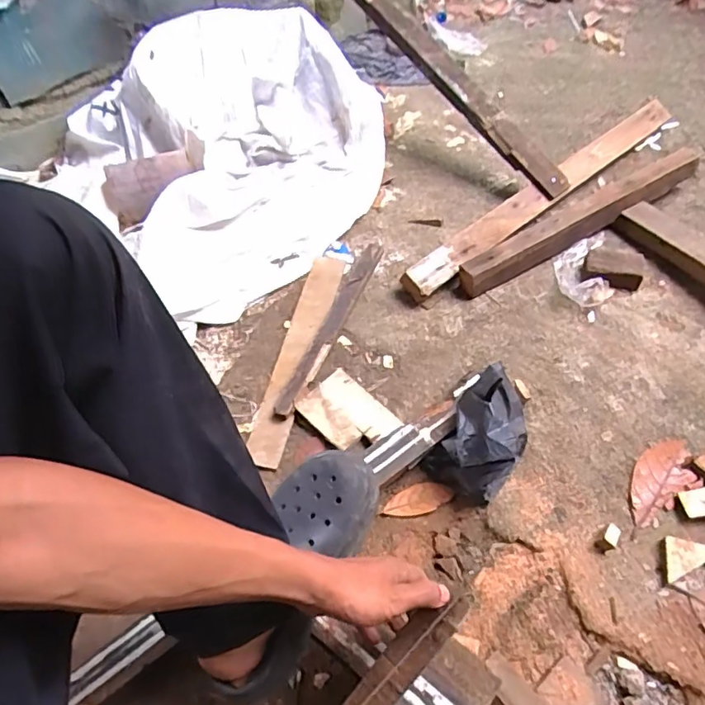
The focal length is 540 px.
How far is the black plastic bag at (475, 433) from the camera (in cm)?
77.2
